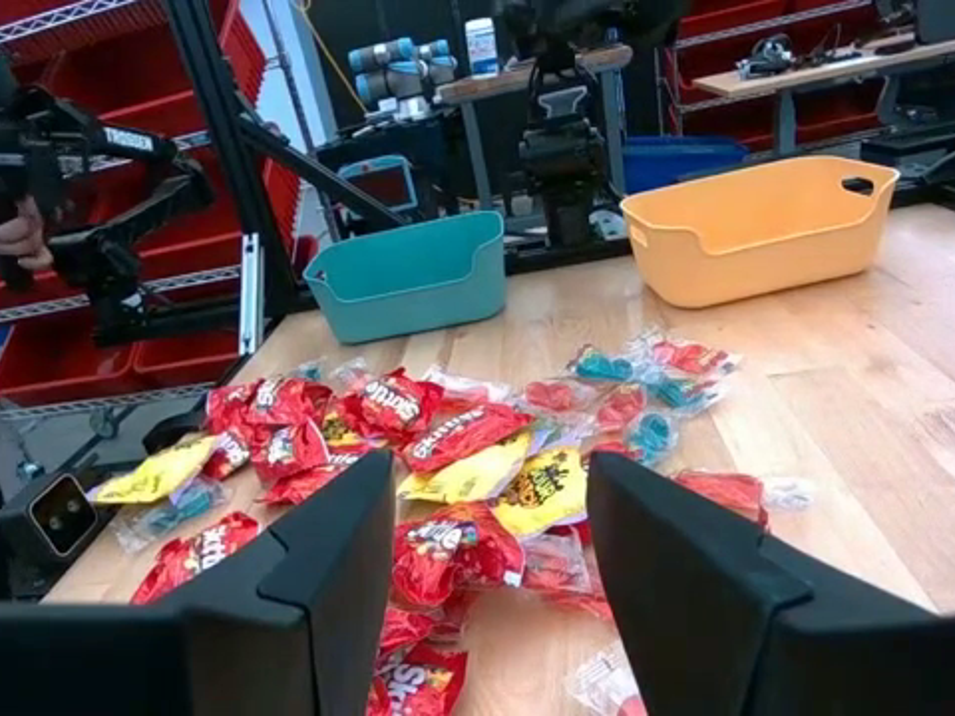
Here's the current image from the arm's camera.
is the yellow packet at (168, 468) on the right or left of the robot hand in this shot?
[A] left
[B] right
[A]
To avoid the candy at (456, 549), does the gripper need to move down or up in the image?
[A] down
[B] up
[B]
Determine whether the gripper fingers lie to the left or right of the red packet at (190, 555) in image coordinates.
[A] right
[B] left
[A]
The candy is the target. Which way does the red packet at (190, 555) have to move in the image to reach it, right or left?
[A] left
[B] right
[B]
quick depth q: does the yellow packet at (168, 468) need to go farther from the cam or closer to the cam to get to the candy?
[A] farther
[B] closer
[B]
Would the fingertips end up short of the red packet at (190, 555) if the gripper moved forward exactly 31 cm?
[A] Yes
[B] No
[B]
